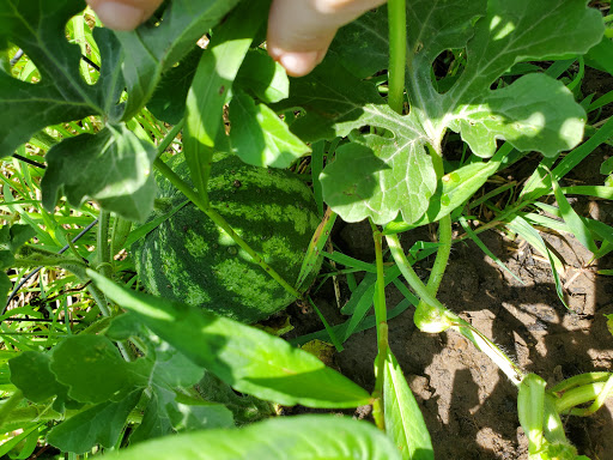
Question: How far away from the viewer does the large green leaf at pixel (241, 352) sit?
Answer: Close to 36.0 cm.

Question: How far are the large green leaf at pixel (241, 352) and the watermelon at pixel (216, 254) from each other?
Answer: approx 13.9 cm

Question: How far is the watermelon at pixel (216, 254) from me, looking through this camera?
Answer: 49.0 cm.

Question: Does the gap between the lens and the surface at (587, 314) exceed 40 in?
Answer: Nope.

